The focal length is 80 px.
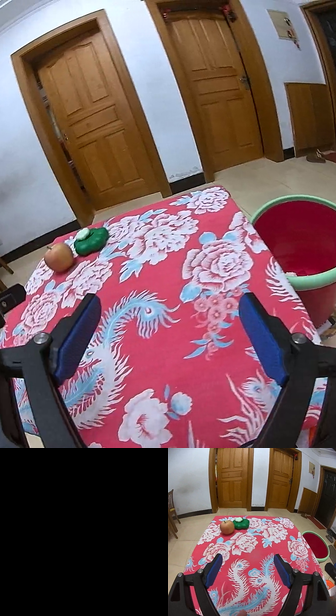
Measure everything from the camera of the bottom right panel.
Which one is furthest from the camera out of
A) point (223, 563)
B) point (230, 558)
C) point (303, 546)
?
point (303, 546)

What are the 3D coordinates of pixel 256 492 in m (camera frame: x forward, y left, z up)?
(1.704, -0.105, 0.941)

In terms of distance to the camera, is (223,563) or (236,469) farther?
(236,469)

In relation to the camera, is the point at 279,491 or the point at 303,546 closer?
the point at 303,546

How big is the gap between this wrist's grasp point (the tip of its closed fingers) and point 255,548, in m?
0.19

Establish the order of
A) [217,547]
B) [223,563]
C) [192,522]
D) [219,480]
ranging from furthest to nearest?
[219,480] → [192,522] → [217,547] → [223,563]

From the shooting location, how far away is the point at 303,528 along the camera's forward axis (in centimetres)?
155.0

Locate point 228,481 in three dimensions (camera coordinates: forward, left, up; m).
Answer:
(1.661, 0.582, 1.292)

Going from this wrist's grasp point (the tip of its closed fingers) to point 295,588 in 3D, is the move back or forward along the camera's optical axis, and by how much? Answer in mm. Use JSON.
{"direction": "back", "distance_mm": 81}

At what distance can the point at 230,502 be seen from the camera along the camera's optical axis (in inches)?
79.21

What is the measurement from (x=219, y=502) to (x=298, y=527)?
7.041 ft

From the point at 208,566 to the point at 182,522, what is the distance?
228.2cm

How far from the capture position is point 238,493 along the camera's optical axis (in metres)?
1.87

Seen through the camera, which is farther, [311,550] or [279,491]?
[279,491]

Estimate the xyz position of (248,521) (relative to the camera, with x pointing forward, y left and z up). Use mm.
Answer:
(441, 20, 60)

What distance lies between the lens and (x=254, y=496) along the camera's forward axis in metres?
1.77

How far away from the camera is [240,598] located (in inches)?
6.20

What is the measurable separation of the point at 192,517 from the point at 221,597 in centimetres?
221.1

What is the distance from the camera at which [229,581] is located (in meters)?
0.20

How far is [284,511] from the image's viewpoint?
2212 millimetres

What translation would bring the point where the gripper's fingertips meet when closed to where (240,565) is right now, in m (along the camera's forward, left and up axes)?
(0.119, 0.033, -0.074)

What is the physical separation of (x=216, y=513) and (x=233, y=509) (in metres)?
0.47

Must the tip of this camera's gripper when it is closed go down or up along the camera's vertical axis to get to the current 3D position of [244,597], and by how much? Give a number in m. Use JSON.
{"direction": "down", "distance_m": 0.140}

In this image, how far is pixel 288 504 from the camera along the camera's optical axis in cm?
226.2

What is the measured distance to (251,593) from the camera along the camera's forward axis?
0.571 ft

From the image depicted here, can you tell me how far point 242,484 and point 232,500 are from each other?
512 mm

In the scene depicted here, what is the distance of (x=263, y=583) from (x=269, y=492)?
196.4 centimetres
